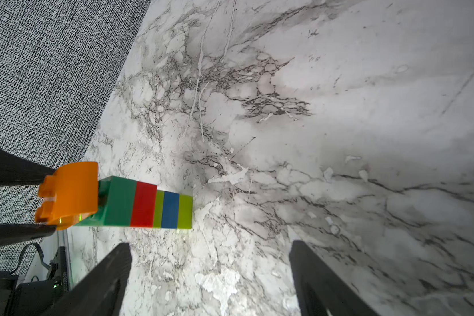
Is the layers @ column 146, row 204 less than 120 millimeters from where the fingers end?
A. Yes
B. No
A.
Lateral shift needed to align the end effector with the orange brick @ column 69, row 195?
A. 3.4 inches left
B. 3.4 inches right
A.
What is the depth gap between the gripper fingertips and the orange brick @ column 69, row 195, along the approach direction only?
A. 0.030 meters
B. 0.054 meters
A.
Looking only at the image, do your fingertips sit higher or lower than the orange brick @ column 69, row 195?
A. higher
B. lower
B.
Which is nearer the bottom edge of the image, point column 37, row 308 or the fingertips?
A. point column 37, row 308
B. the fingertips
A.
